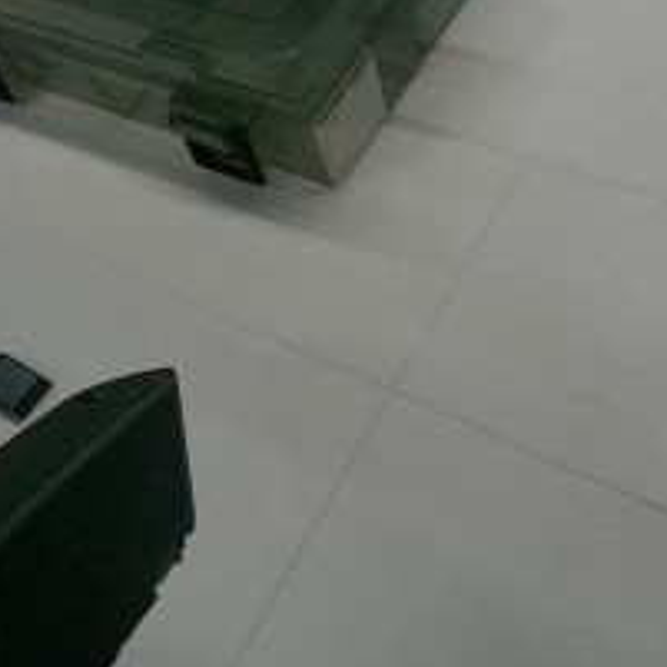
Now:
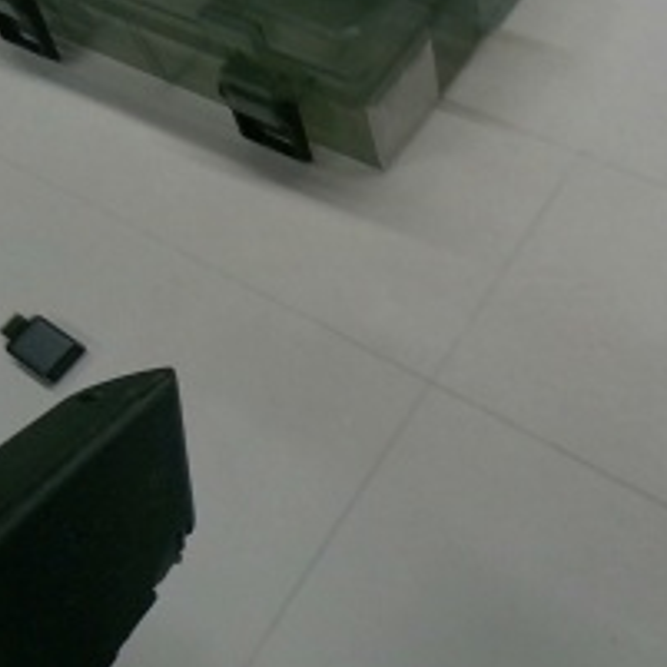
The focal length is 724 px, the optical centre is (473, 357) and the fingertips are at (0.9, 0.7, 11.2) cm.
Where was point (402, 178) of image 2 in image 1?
[355, 194]
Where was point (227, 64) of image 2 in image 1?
[174, 95]
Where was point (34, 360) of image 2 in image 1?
[0, 396]
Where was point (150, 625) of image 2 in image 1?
[144, 631]
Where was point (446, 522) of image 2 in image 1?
[416, 525]
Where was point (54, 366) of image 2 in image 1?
[21, 402]
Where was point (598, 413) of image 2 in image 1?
[562, 410]
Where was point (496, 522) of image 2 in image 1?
[465, 523]
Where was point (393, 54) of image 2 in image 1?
[336, 74]
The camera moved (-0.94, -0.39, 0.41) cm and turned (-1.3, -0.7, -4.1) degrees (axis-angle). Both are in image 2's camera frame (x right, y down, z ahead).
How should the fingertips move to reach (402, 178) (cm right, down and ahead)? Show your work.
Match in image 1: (355, 194)
Lens distortion: small
Without the rotation = (355, 194) rotated by (1.3, 0.7, 4.1) degrees = (376, 169)
Shift in x = 376 − 402 = -26 px
Pixels from centre = 376 − 473 = -97 px
Depth = (focal length × move right − pixels from centre × move ahead) / shift = (724 × (-0.94) − (-97) × 0.41) / (-26) = (-680.56 − (-39.77)) / (-26) = -640.79 / (-26) = 24.6 cm
Right of the camera = (x − centre x) × depth / focal length = (402 − 473) × 24.6 / 724 = -2.4 cm
Down from the camera = (y − centre y) × depth / focal length = (178 − 357) × 24.6 / 724 = -6.1 cm
Offset = (right, down, depth) − fingertips = (-2.4, -6.1, 24.6) − (0.9, 0.7, 11.2) = (-3.3, -6.8, 13.4) cm
Would the fingertips close on that exact spot? no
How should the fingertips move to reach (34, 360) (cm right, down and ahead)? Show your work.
Match in image 1: (0, 396)
Lens distortion: small, but the shift is too small to rely on once the turn is undone
Estimated depth ≈ 21.2 cm
Right of the camera = (x − centre x) × depth / focal length = (34 − 473) × 21.2 / 724 = -12.9 cm
Down from the camera = (y − centre y) × depth / focal length = (360 − 357) × 21.2 / 724 = 0.1 cm
Offset = (right, down, depth) − fingertips = (-12.9, 0.1, 21.2) − (0.9, 0.7, 11.2) = (-13.8, -0.6, 10.0) cm
Would the fingertips close on that exact spot? no
